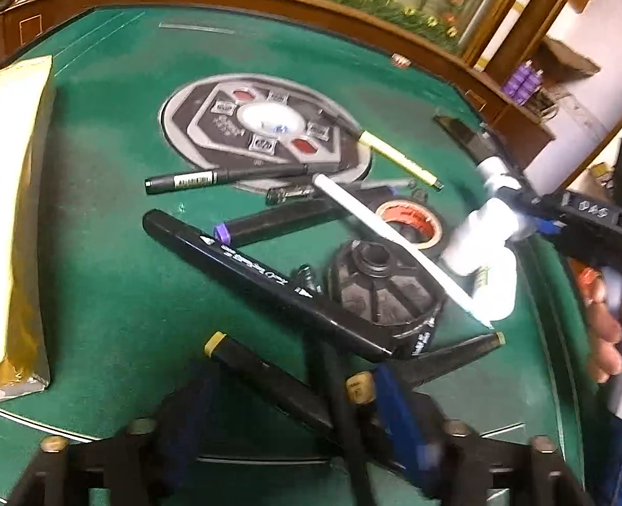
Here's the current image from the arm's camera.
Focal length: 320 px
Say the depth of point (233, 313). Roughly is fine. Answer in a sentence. Measured from the camera, point (233, 313) is 16 centimeters away.
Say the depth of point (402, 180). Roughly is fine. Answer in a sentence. Measured from the camera, point (402, 180) is 27 centimeters away.
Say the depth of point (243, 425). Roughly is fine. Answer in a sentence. Measured from the camera, point (243, 425) is 13 centimeters away.
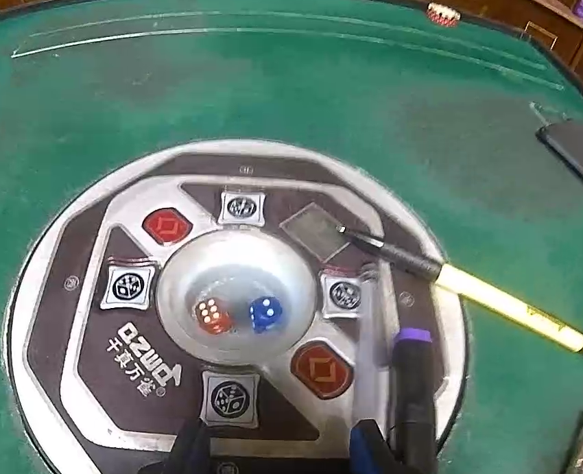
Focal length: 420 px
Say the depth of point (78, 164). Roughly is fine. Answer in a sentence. Measured from the camera, point (78, 164) is 21 centimeters away.
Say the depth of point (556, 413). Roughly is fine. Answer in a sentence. Measured from the camera, point (556, 413) is 15 centimeters away.
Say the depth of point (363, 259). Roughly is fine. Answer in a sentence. Measured from the camera, point (363, 259) is 18 centimeters away.
